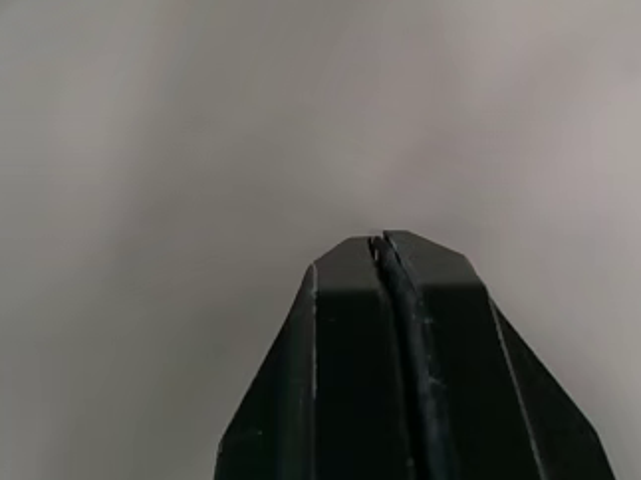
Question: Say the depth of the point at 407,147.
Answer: 0.110m.

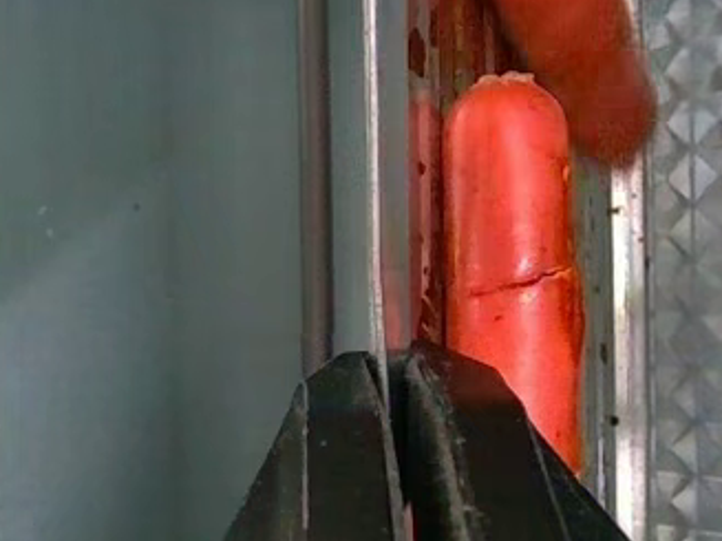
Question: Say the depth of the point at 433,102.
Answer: 0.114m.

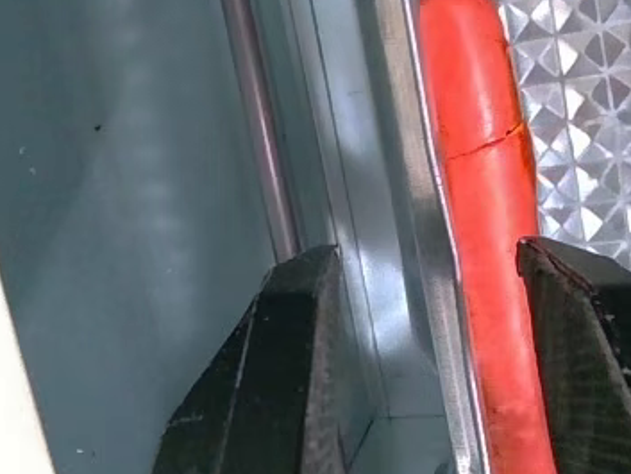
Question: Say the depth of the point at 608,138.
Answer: 0.266m.

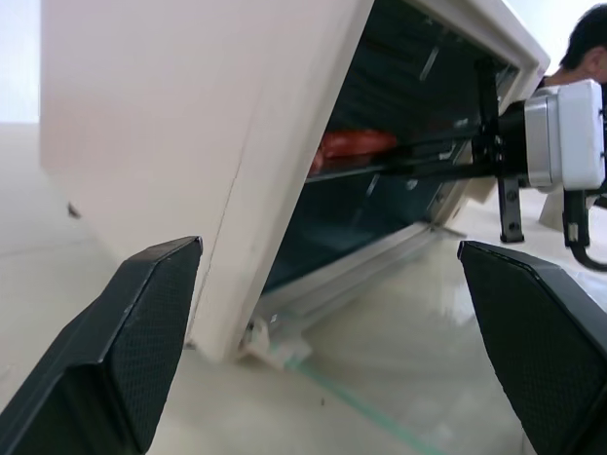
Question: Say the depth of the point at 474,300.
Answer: 0.095m.

